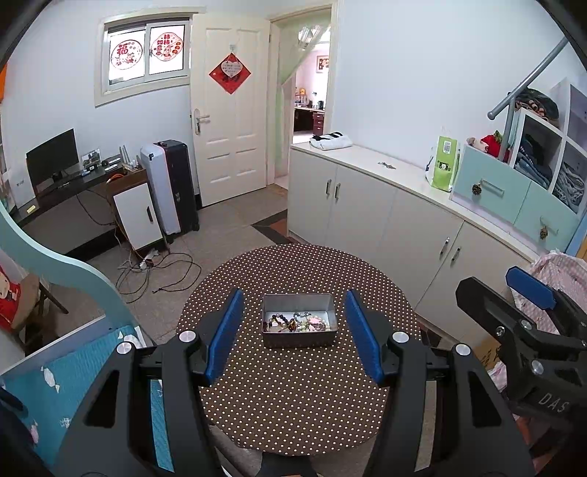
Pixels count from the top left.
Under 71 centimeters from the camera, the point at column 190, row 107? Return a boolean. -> False
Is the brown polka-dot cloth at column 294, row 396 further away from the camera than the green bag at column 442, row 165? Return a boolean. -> False
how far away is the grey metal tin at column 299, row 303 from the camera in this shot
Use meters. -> 0.487 meters.
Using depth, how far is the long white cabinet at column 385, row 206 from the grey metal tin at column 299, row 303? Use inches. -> 34.0 inches.
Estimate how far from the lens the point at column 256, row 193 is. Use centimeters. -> 262.7 centimeters.
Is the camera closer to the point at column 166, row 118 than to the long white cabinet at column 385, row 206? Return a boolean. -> False
